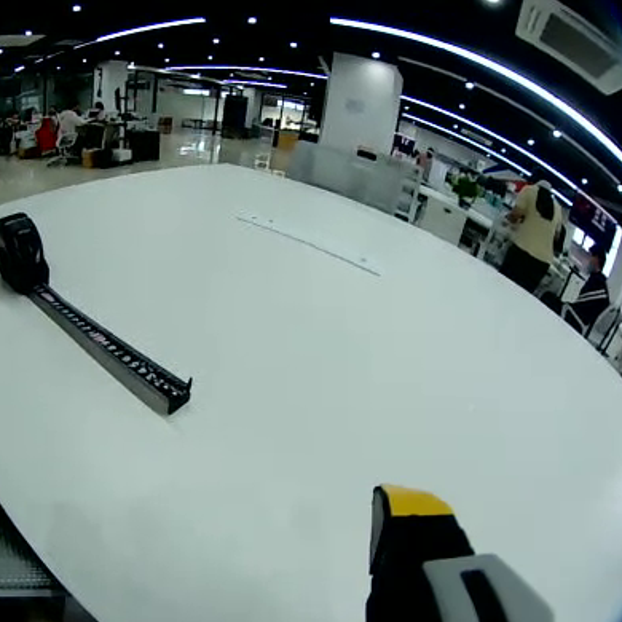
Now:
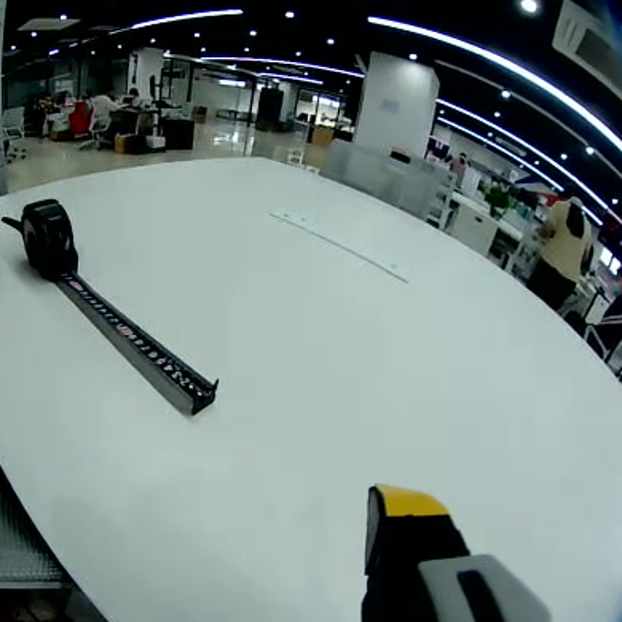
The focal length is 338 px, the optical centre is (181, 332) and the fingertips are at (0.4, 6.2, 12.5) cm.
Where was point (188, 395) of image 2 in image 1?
[164, 396]
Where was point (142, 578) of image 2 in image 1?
[134, 581]
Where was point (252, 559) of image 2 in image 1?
[244, 556]
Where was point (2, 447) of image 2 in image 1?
out of view
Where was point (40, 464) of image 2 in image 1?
[23, 473]
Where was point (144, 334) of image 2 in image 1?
[116, 339]
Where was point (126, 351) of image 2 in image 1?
[100, 357]
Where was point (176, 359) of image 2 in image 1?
[149, 361]
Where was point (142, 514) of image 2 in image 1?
[130, 518]
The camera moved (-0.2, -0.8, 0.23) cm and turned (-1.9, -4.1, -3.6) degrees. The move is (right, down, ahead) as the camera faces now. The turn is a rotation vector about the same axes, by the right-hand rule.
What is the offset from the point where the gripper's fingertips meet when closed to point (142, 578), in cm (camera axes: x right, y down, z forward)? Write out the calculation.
Match in image 1: (134, 581)
Lens distortion: too large to triangulate
Estimated depth ≈ 15.4 cm
Right of the camera ≈ -2.2 cm
Down from the camera ≈ 13.9 cm
From the fingertips = (right, down, depth) − fingertips = (-2.2, 13.9, 15.4) − (0.4, 6.2, 12.5) = (-2.6, 7.7, 2.9) cm
Between the fingers? no
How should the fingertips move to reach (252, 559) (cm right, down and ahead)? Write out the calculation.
Match in image 1: (244, 556)
Lens distortion: too large to triangulate
Estimated depth ≈ 16.7 cm
Right of the camera ≈ 4.3 cm
Down from the camera ≈ 13.6 cm
From the fingertips = (right, down, depth) − fingertips = (4.3, 13.6, 16.7) − (0.4, 6.2, 12.5) = (3.9, 7.4, 4.2) cm
Between the fingers? no
